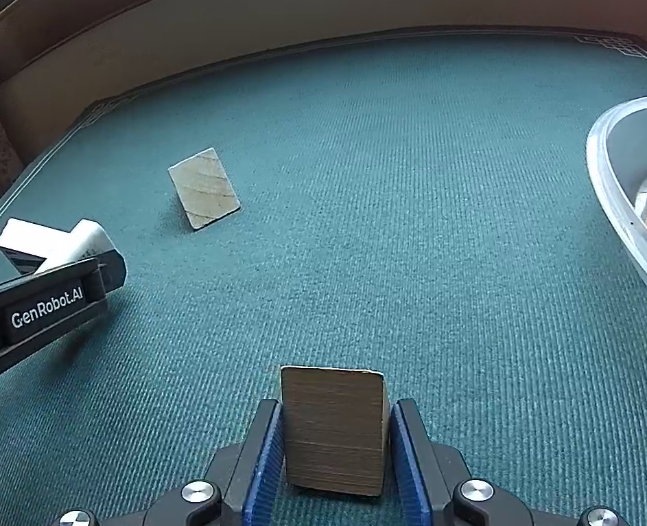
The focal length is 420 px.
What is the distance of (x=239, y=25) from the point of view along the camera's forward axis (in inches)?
18.32

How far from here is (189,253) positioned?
218mm

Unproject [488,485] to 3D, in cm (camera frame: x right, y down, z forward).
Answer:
(3.3, 4.4, 7.2)

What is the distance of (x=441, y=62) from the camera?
349mm

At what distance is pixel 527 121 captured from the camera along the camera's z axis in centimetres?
24.8

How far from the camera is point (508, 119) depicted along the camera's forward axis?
25.3 centimetres

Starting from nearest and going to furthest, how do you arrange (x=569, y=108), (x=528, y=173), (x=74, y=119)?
(x=528, y=173) → (x=569, y=108) → (x=74, y=119)

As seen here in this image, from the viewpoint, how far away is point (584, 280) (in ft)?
0.492

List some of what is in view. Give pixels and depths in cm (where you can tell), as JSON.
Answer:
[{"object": "clear plastic bowl", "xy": [614, 202]}, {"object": "plain wooden block", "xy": [335, 428], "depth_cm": 10.8}]

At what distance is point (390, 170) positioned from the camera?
233 mm

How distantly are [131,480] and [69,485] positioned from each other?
3.3 cm

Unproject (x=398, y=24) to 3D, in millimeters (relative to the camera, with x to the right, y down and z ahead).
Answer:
(86, -290, 447)

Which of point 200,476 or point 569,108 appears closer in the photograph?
point 200,476

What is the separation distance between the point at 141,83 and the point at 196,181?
0.407 meters

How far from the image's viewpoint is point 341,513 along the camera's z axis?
0.110 m

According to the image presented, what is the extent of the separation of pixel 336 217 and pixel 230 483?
153 millimetres

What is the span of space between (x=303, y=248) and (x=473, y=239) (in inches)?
3.08
